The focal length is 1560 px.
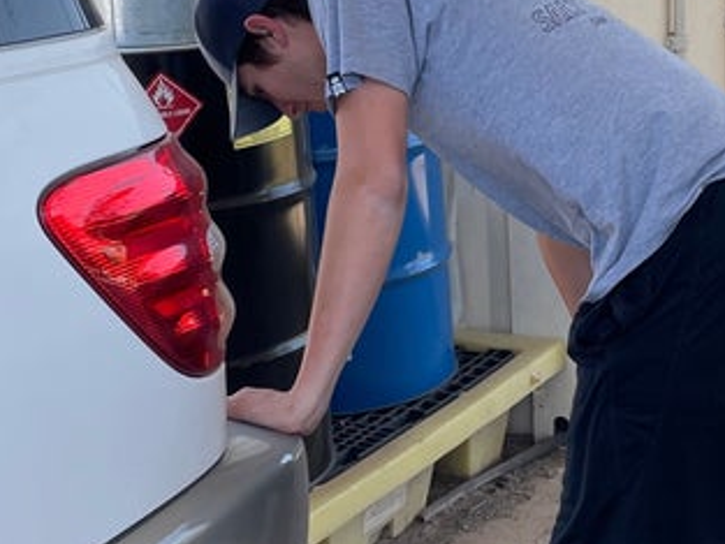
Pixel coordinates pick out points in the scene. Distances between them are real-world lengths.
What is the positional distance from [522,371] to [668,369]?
1860mm

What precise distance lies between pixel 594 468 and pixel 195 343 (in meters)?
0.67

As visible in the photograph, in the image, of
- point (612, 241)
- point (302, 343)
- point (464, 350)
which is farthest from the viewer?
point (464, 350)

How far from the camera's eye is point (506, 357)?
4.17 meters

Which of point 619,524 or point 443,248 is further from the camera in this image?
point 443,248

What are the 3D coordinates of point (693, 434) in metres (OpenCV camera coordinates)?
(0.46, 0.22, 2.15)

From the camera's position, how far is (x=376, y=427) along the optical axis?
3.67 metres

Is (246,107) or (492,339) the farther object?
(492,339)

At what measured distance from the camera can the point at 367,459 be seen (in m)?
3.38

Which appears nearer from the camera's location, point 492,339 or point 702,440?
point 702,440

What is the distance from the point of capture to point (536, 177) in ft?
7.09

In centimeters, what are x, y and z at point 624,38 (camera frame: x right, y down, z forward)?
(37, -33, 218)

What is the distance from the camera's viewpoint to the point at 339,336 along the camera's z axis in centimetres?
205

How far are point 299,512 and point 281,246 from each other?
1.29 m

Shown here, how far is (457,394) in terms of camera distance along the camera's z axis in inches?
151

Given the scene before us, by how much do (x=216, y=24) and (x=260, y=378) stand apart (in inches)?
47.7

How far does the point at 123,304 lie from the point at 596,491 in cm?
82

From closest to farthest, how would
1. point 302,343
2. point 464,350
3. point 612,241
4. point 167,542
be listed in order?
point 167,542
point 612,241
point 302,343
point 464,350

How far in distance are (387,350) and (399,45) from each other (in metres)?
1.72

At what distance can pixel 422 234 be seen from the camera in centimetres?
378

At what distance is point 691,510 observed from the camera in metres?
2.17

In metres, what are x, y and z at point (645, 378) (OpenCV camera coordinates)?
(0.39, 0.15, 2.15)

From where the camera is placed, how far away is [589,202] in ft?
6.94
